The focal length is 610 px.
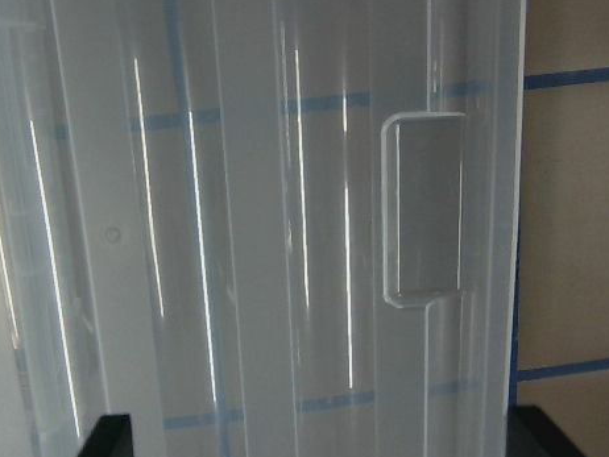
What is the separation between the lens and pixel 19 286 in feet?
1.426

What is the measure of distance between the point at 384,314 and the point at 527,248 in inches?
4.83

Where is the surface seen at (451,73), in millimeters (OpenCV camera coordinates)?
(105, -111, 439)

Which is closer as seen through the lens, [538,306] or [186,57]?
[186,57]

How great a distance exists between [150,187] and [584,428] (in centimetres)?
41.8

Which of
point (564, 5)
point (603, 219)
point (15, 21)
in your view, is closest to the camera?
point (15, 21)

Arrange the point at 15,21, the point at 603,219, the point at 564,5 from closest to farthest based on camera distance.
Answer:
the point at 15,21 → the point at 564,5 → the point at 603,219

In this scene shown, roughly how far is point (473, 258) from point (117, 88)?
0.962 ft

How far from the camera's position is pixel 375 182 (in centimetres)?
45.5

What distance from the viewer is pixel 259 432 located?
1.642 ft

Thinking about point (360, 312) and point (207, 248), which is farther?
point (360, 312)

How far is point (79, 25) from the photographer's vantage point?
0.393m

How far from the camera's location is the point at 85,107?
0.408 meters

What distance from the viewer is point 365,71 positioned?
1.411ft

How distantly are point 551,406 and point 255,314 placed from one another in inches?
10.51

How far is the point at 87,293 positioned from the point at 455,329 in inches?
11.26

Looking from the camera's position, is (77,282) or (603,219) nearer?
(77,282)

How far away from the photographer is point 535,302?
503 mm

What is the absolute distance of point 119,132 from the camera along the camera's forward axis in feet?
1.365

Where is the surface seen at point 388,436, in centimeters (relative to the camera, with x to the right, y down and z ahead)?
(6.9, 17.2, 51.9)

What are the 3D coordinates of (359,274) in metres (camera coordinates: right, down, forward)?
(0.042, 0.035, 0.474)

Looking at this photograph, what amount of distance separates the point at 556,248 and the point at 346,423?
0.716 ft

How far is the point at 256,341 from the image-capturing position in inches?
18.79
